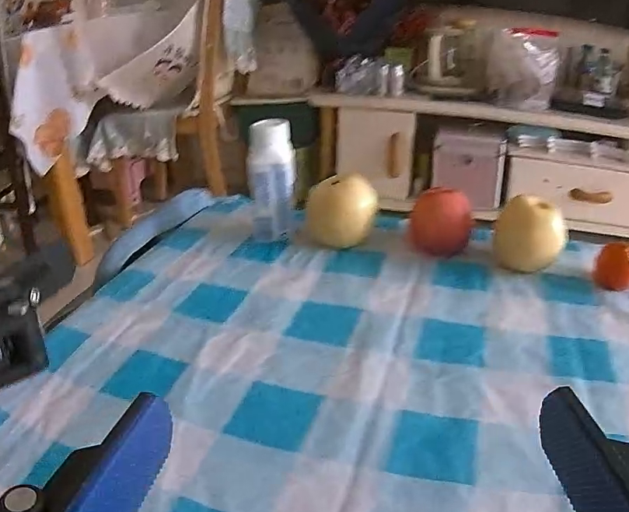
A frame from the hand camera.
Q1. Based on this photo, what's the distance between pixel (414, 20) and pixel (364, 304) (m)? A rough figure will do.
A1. 1.4 m

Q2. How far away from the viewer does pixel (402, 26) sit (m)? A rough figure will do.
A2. 1.5 m

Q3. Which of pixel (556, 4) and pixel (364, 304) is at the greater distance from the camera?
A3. Pixel (556, 4)

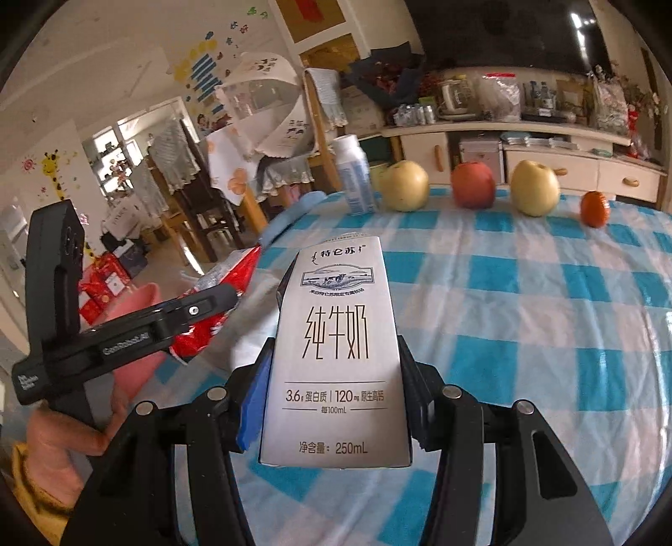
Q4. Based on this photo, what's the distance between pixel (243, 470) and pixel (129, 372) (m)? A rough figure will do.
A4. 0.2 m

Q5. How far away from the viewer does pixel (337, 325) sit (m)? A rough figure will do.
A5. 0.1 m

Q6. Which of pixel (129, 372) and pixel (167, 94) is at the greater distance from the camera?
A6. Pixel (167, 94)

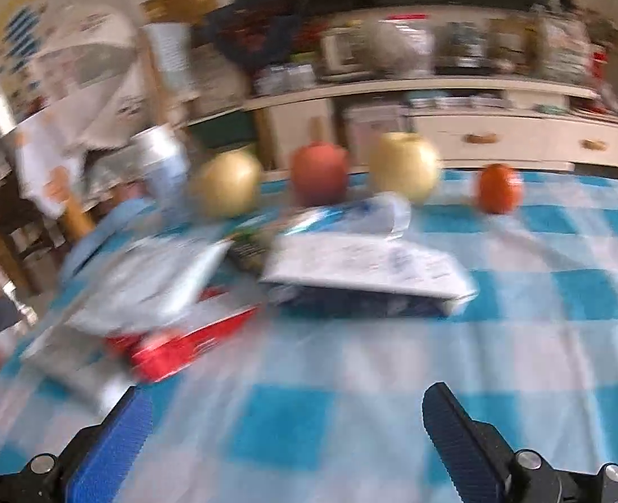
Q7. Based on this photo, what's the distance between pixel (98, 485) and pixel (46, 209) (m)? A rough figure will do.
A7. 1.4 m

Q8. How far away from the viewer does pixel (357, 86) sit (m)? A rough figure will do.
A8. 1.2 m

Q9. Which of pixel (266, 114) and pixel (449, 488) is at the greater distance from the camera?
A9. Pixel (266, 114)

